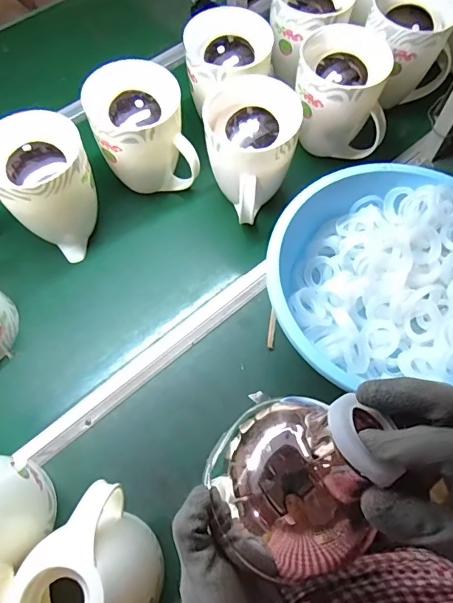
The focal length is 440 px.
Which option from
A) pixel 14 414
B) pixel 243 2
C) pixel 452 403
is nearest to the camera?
pixel 452 403

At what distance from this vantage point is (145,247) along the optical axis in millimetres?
794

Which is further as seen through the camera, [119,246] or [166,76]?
[119,246]

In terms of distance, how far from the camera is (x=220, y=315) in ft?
2.380

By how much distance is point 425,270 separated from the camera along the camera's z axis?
2.191 ft

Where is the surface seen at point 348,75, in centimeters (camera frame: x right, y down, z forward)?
(21.3, -39.4, 76.2)

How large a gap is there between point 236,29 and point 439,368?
64.2cm

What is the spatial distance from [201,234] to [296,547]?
0.591 meters

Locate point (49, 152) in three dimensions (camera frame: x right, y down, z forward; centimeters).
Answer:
(-27.3, -23.1, 67.5)

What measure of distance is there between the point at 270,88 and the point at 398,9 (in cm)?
35.0

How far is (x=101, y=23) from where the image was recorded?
1.091m

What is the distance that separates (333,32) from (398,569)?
2.685 feet

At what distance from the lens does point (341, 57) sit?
0.763 meters

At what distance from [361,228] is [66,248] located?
1.651 ft

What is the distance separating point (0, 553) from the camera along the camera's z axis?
0.510 metres

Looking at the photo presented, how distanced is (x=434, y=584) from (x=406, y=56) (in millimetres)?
814

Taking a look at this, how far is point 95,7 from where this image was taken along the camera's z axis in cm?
107.2

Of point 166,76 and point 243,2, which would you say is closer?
point 166,76

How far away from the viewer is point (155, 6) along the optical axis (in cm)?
111.0

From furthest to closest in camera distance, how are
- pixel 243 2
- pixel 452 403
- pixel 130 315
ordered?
pixel 243 2 > pixel 130 315 > pixel 452 403

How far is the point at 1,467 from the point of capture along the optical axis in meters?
0.532

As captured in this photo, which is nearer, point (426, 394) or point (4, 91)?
point (426, 394)

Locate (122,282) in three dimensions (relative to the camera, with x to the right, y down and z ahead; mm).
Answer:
(-183, -33, 768)
